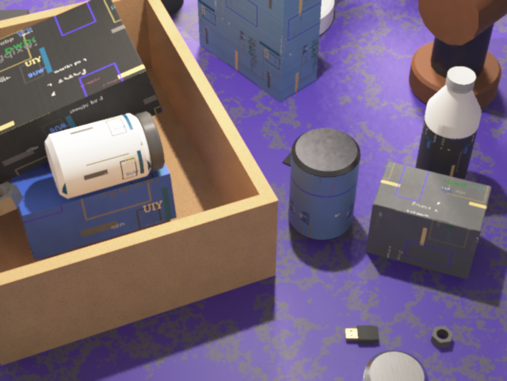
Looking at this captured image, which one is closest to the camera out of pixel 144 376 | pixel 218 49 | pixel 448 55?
pixel 144 376

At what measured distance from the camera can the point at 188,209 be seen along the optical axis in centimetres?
105.5

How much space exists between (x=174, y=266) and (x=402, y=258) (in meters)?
0.259

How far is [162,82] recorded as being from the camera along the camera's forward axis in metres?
1.198

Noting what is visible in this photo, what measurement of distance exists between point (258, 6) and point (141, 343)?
17.37 inches

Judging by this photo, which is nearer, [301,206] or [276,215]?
[276,215]

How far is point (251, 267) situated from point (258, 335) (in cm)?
7.3

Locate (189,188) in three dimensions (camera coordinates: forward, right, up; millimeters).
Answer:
(1079, -75, 2)

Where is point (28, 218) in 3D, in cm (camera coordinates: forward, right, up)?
(94.9, -23.5, -2.9)

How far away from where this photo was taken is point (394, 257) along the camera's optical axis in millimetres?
1006

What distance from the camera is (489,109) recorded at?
3.876 ft

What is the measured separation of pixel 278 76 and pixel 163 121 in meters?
0.157

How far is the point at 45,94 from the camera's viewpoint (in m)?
0.978

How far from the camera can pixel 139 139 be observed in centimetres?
94.0

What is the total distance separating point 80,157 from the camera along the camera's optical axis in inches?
36.35

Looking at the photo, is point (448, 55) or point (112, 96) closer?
point (112, 96)

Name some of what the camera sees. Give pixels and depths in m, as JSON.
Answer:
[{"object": "bottle", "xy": [450, 126], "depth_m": 0.993}]

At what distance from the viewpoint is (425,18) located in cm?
112.1
